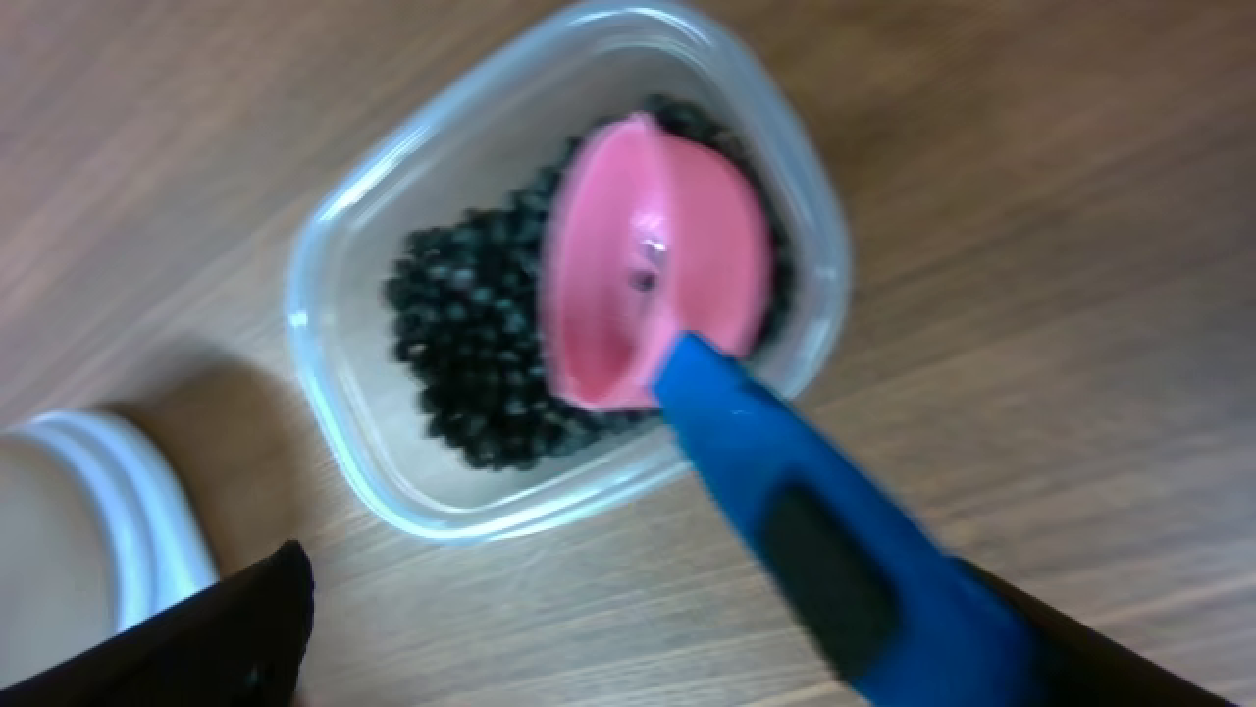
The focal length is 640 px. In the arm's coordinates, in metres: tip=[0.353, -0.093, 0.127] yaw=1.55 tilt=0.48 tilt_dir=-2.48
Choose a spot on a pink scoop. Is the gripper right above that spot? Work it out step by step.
Pink scoop: pixel (691, 256)
Going straight down, the gripper lands at: (745, 426)
Error right in the picture ≈ -0.007 m
Error up in the picture ≈ 0.056 m
Picture right, in the arm's axes = (cos(yaw), sin(yaw)) = (cos(1.55), sin(1.55)) = (0.021, 1.000)
Picture up, in the arm's axes = (-sin(yaw), cos(yaw)) = (-1.000, 0.021)
Move = error right · picture right + error up · picture up = -0.007 · (0.021, 1.000) + 0.056 · (-1.000, 0.021) = (-0.056, -0.006) m
Target = tip + move = (0.353, -0.093) + (-0.056, -0.006) = (0.297, -0.099) m
Distance to move = √((-0.056)² + (-0.006)²) = 0.056 m
Lined up (within 0.02 m)? 0.056 ≥ 0.02, so no
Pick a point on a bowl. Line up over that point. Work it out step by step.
Bowl: pixel (613, 52)
Going straight down, the gripper lands at: (745, 426)
Error right in the picture ≈ -0.027 m
Error up in the picture ≈ 0.108 m
Picture right, in the arm's axes = (cos(yaw), sin(yaw)) = (cos(1.55), sin(1.55)) = (0.021, 1.000)
Picture up, in the arm's axes = (-sin(yaw), cos(yaw)) = (-1.000, 0.021)
Move = error right · picture right + error up · picture up = -0.027 · (0.021, 1.000) + 0.108 · (-1.000, 0.021) = (-0.109, -0.025) m
Target = tip + move = (0.353, -0.093) + (-0.109, -0.025) = (0.244, -0.118) m
Distance to move = √((-0.109)² + (-0.025)²) = 0.112 m
Lined up already (within 0.02 m)? 0.112 ≥ 0.02, so no
